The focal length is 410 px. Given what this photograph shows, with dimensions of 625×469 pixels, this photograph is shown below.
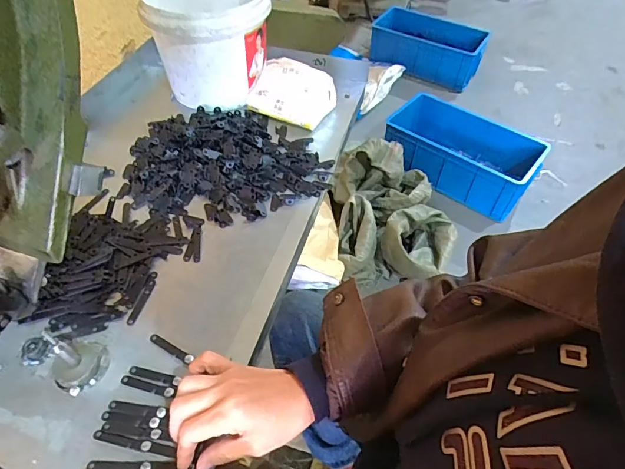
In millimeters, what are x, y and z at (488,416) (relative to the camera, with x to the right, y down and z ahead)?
(92, 96, 215)

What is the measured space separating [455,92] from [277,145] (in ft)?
6.855

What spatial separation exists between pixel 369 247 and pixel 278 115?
80.5 centimetres

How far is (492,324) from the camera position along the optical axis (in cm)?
25.0

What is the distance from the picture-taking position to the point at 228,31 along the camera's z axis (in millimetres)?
573

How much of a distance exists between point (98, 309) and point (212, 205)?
0.593 ft

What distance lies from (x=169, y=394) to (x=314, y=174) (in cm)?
33.2

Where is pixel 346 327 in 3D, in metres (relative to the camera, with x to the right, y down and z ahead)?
(0.029, 0.082, 0.357)

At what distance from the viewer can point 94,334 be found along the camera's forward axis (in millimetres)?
415

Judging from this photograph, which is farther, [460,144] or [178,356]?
[460,144]

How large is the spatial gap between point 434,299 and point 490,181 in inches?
52.07

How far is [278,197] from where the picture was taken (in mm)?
542

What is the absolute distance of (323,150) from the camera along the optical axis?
24.03 inches

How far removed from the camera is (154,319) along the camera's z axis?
1.408ft

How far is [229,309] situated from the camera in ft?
1.448

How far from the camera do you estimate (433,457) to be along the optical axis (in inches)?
9.75

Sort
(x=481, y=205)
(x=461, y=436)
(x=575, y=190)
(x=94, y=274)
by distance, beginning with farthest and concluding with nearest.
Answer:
(x=575, y=190), (x=481, y=205), (x=94, y=274), (x=461, y=436)

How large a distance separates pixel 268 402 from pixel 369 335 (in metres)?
0.098

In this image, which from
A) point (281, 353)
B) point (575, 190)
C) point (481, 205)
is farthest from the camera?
point (575, 190)

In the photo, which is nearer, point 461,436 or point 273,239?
point 461,436

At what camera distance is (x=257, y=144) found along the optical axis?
1.963 ft

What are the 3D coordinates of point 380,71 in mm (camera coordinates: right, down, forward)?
(348, -829, 2081)

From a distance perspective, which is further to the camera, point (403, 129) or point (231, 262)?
point (403, 129)
